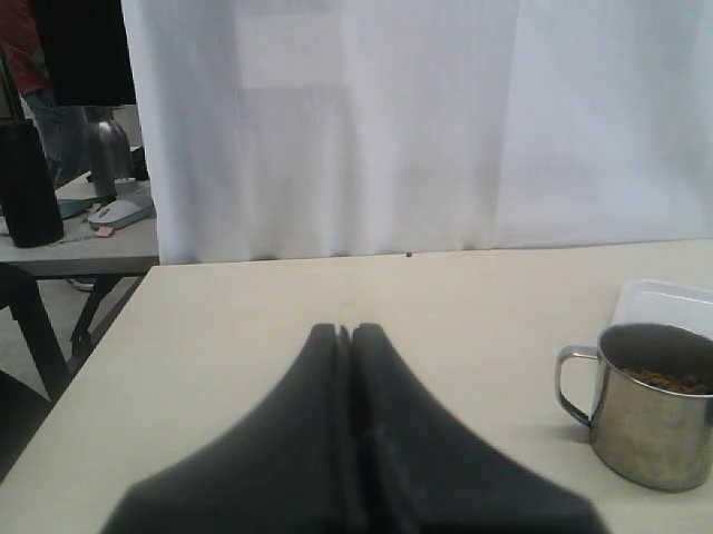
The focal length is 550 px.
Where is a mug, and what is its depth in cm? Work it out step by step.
Pixel: (652, 433)
Opposite edges: (633, 324), (633, 481)
Size in pixels = 481 - 324 = 157 px
True size ~ 10.0 cm
Distance = focal length * true size / size in pixels = 550 * 10.0 / 157 = 35.0 cm
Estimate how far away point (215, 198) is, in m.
0.647
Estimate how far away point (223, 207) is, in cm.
65.2
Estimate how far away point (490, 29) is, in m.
0.578
